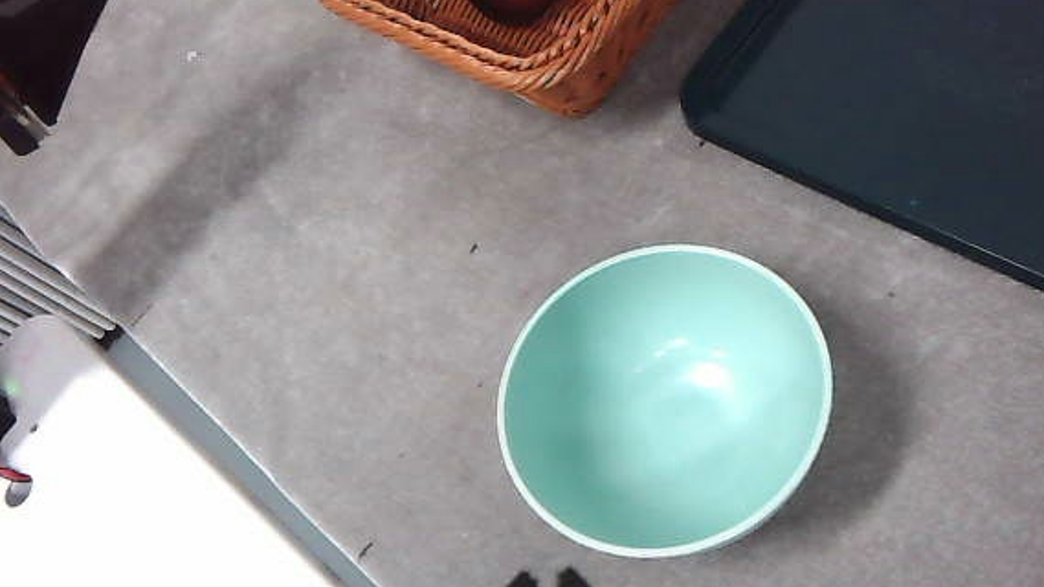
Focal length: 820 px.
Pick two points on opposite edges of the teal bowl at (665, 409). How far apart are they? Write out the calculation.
True span ≈ 12.5 cm
Edge pixels: (499, 400), (830, 400)
Apparent span = 830 - 499 = 331 px
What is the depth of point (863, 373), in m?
0.328
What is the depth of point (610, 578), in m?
0.333
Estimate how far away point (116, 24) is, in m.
0.616
